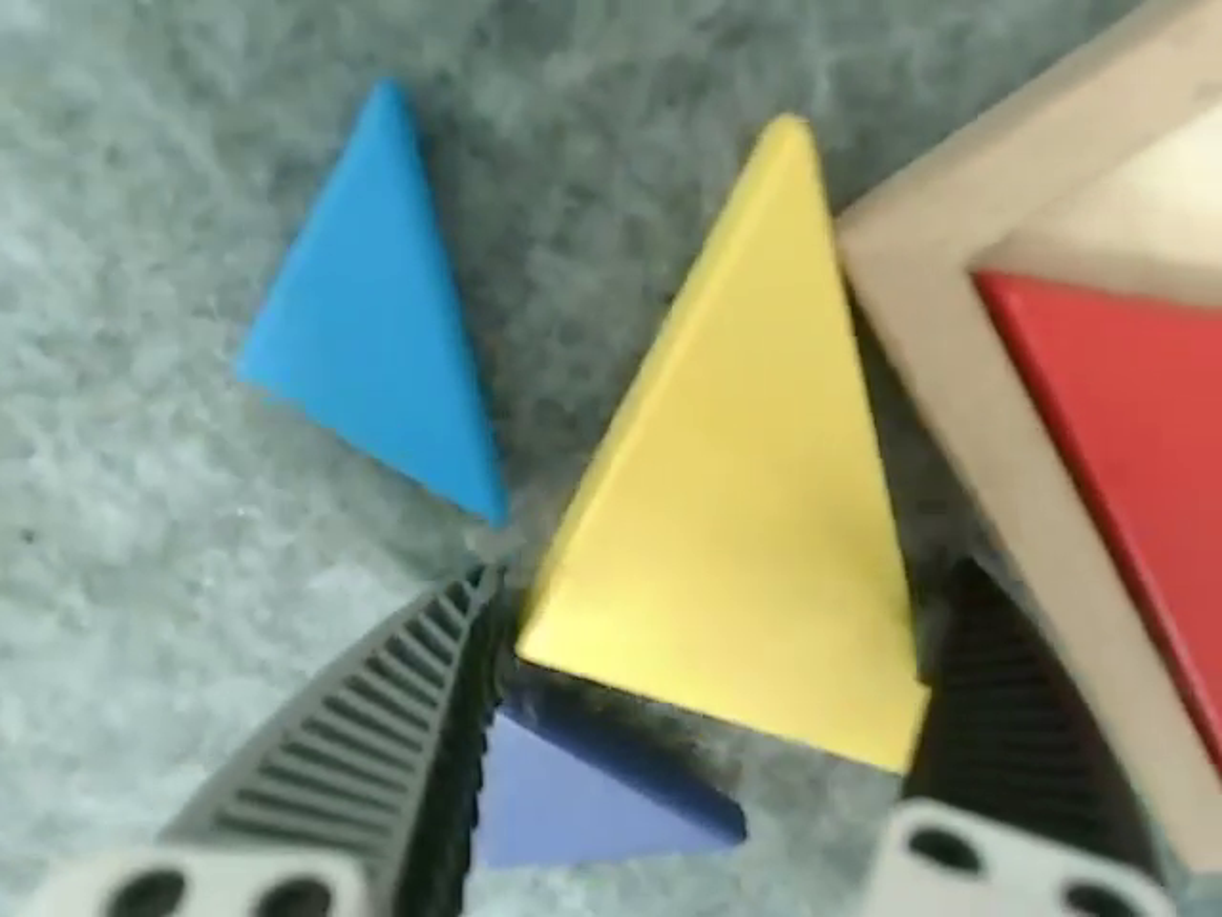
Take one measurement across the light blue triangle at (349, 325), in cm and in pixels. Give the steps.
Real size ≈ 2.5 cm
Edge pixels: (242, 352), (458, 298)
Size in pixels = √((458 − 242)² + (352 − 298)²) = 223 px
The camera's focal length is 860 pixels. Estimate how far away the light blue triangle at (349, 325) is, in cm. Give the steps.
Depth = focal length × real size ÷ size in pixels = 860 × 2.5 ÷ 223 = 9.6 cm
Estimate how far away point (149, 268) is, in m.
0.102
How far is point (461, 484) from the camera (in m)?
0.104
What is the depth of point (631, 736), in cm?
13.3
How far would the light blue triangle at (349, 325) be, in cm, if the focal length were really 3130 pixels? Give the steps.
Depth = focal length × real size ÷ size in pixels = 3130 × 2.5 ÷ 223 = 35.1 cm
